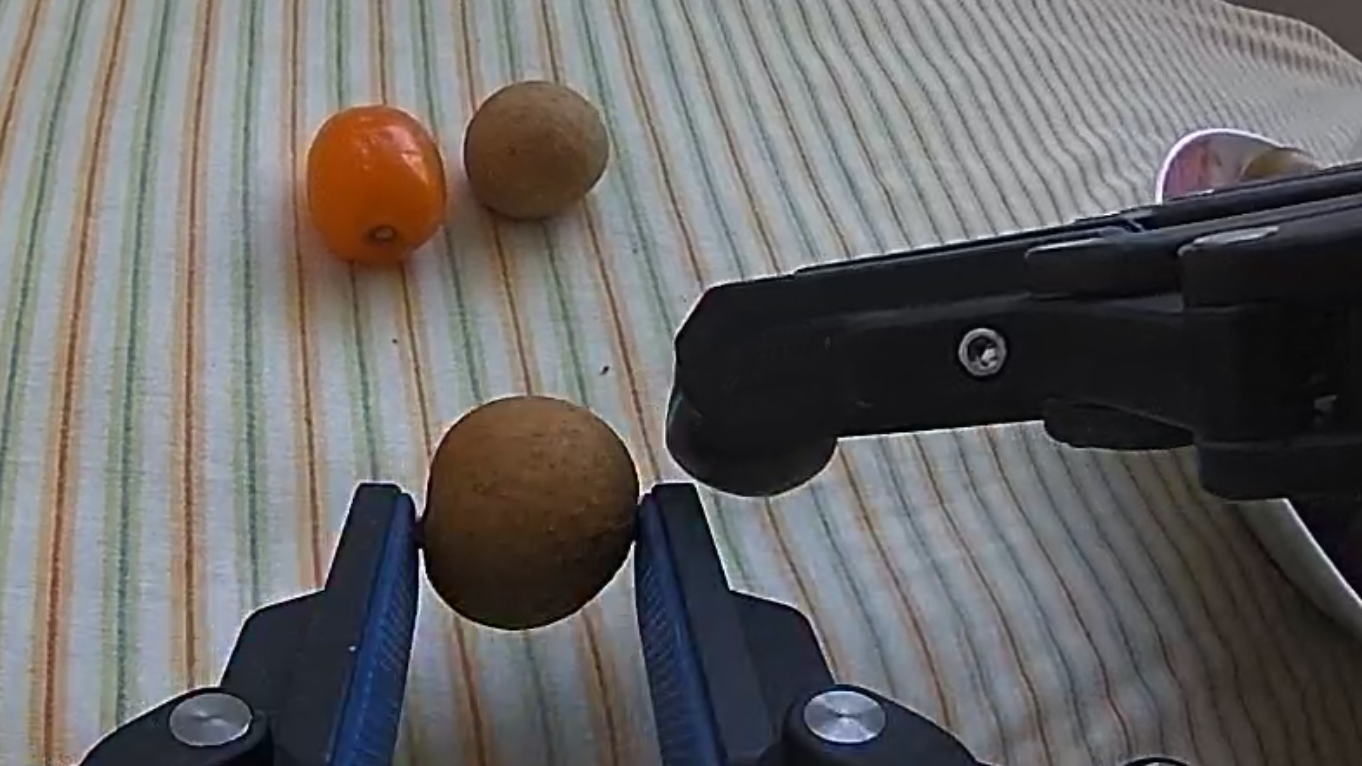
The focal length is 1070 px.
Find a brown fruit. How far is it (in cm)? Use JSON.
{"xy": [532, 494], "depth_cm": 11.3}
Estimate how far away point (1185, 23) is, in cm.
36.3
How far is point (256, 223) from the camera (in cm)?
18.0
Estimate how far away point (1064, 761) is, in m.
0.145
